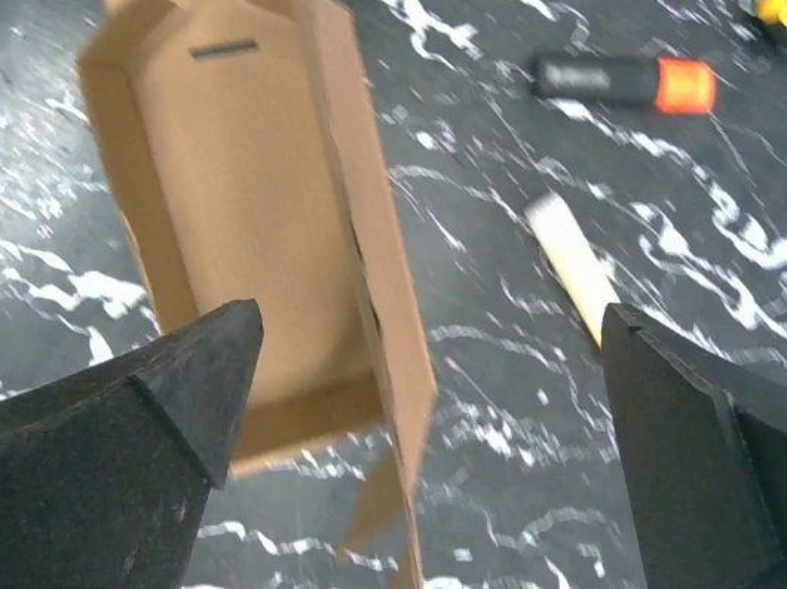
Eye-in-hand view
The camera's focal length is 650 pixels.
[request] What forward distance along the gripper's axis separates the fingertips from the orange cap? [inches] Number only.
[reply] 8.5
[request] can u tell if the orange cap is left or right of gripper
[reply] right
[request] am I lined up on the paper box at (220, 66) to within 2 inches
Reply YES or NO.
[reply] NO
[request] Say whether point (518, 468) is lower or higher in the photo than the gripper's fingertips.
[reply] lower
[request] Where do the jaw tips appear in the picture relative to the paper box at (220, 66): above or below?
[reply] below
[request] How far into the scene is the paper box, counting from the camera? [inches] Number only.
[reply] 11.8
